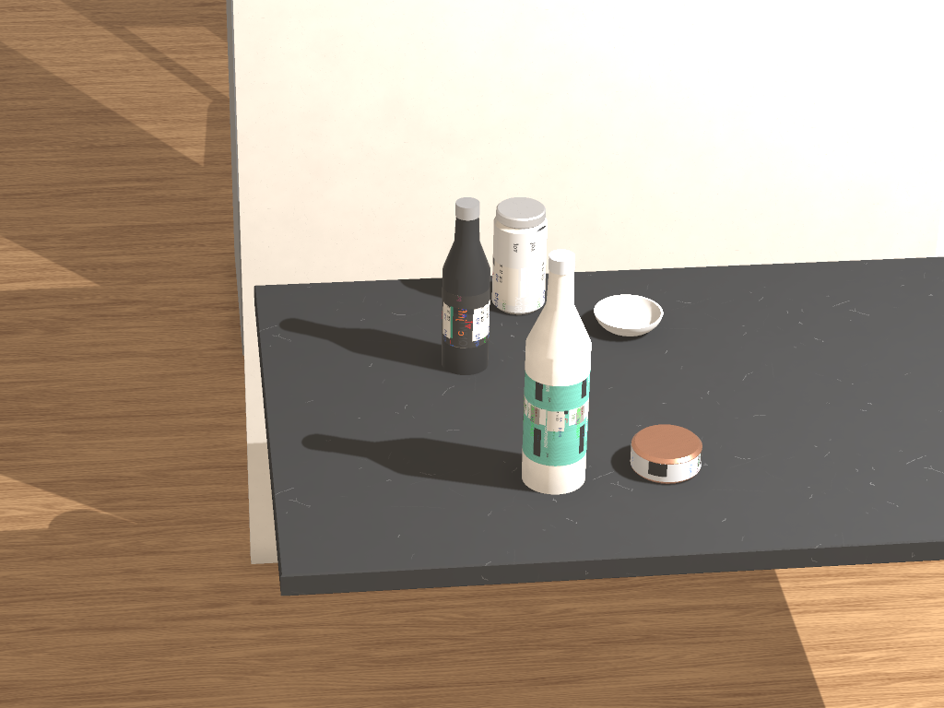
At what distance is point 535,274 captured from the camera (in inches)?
134.98

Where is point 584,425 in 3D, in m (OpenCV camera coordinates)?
(0.131, 0.084, 3.067)

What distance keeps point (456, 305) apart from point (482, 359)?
0.090m

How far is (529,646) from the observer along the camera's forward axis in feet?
12.649

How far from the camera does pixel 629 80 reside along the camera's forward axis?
367.5 centimetres

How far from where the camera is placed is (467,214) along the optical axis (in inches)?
126.90

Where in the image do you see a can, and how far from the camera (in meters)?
(666, 454), 3.111 meters

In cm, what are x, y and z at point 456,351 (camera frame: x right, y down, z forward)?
(-1.9, -0.3, 330.9)

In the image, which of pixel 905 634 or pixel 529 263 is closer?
pixel 529 263

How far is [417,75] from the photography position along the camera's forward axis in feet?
11.918

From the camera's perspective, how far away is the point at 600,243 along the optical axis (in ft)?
12.481

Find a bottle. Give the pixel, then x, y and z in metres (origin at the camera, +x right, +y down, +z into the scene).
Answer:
(466, 296), at (-0.007, -0.072, 3.266)

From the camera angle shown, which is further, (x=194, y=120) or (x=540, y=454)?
(x=194, y=120)

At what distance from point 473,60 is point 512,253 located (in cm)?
35.9

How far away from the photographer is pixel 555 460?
10.074ft

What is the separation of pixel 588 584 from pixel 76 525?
0.810 metres

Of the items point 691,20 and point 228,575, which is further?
point 228,575

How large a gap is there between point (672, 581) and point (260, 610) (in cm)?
63.0

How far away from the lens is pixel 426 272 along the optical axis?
12.451 feet
